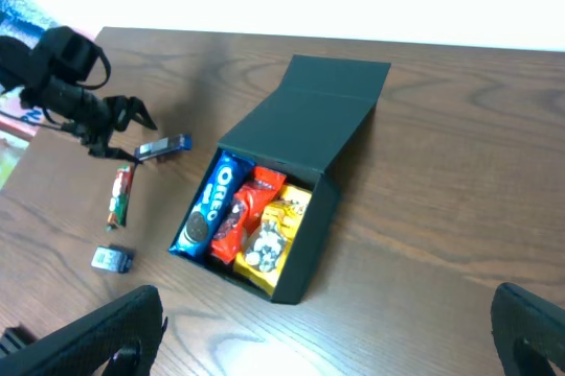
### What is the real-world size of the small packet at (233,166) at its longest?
around 16.5 centimetres

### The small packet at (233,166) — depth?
around 53.5 centimetres

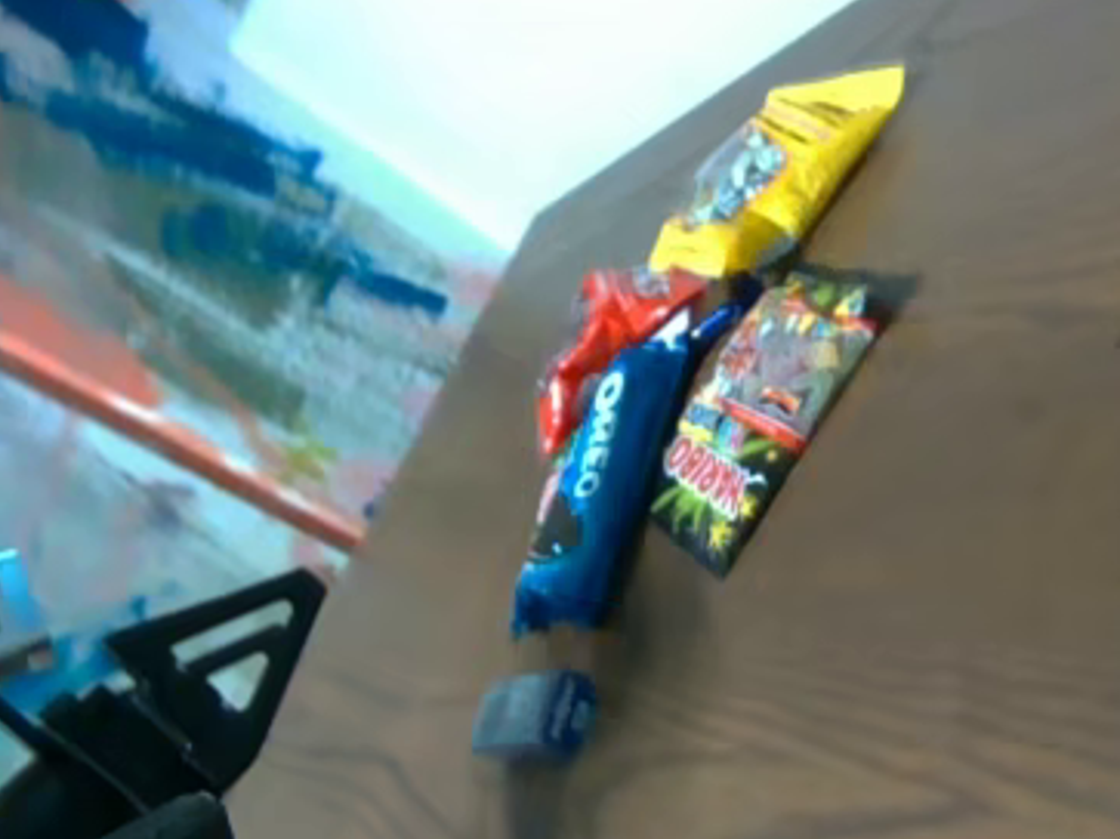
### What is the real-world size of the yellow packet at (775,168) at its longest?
around 14.5 centimetres

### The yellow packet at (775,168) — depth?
around 54.8 centimetres

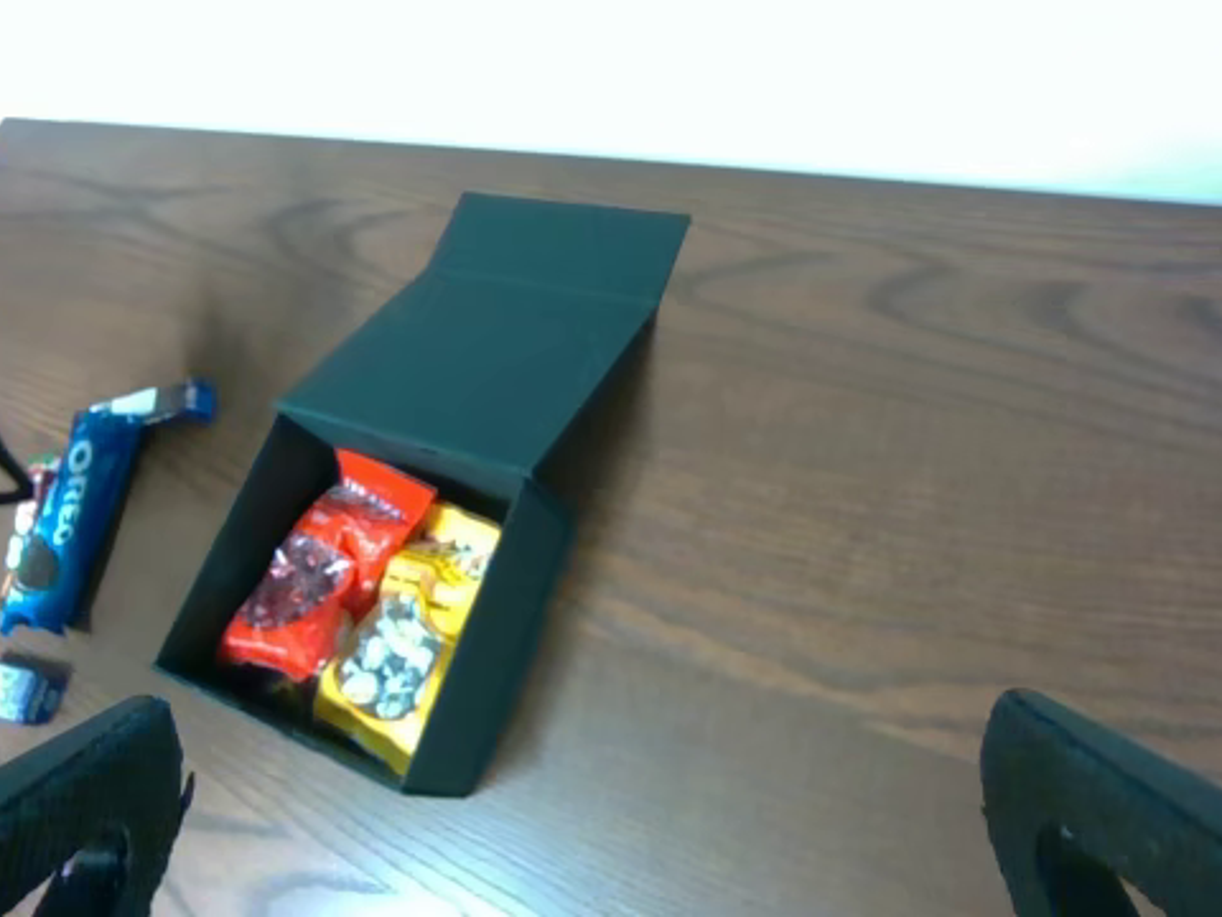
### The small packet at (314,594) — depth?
around 50.3 centimetres

